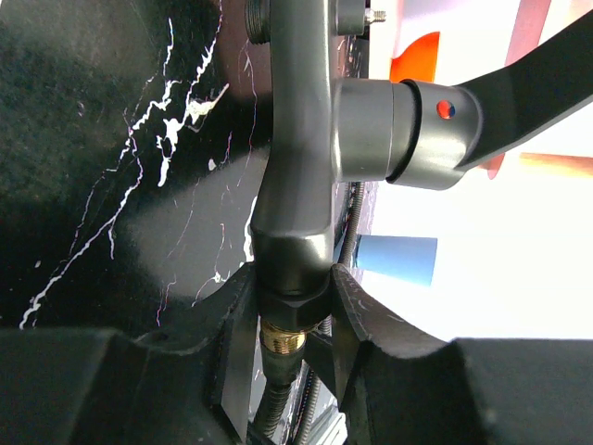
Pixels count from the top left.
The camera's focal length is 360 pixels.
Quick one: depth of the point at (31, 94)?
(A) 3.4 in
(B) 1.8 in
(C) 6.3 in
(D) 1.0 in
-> (A)
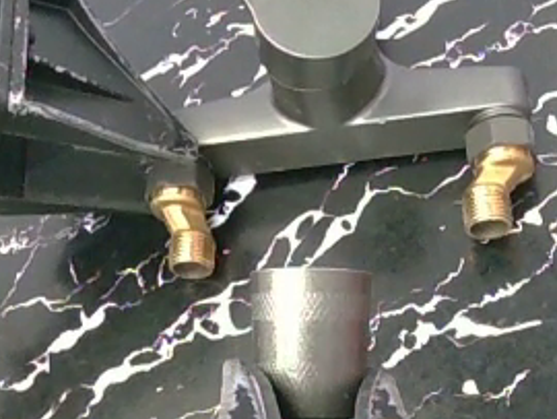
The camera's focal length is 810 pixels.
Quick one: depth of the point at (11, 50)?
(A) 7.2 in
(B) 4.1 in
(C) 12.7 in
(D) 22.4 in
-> (C)
